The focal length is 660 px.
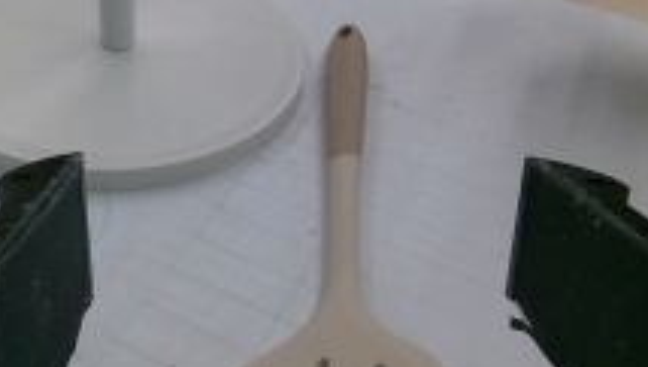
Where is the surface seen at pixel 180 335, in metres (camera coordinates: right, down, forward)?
(-0.054, 0.057, 0.242)

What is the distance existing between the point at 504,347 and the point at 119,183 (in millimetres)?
172

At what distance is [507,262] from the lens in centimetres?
29.9

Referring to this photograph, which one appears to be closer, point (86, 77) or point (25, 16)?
point (86, 77)

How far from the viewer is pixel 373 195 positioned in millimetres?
315

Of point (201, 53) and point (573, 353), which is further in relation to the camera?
point (201, 53)

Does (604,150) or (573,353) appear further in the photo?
(604,150)

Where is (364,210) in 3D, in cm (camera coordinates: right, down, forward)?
(1.8, 1.2, 30.7)

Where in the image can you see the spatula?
(328,350)

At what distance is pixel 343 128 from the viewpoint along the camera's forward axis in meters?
0.33

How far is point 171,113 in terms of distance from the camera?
31.5 cm

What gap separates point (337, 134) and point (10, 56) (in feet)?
0.58

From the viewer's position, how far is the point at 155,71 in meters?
0.34

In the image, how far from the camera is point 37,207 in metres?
0.08

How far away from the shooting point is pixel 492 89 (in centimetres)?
39.7

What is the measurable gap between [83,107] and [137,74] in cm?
3.9

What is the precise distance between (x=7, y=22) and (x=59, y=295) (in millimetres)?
315

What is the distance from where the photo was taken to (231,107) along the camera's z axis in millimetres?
325
